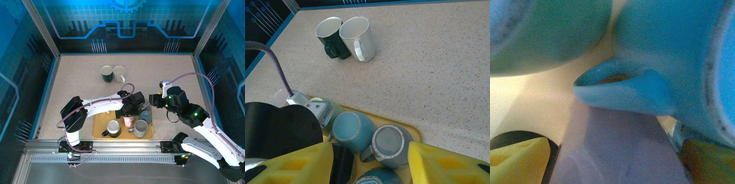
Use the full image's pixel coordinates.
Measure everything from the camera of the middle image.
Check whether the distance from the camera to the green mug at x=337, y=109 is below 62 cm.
Yep.
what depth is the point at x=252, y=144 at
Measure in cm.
8.9 cm.
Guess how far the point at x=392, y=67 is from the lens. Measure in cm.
43.1 cm.
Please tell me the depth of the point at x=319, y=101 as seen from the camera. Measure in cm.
24.6 cm.
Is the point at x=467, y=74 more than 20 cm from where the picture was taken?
Yep.
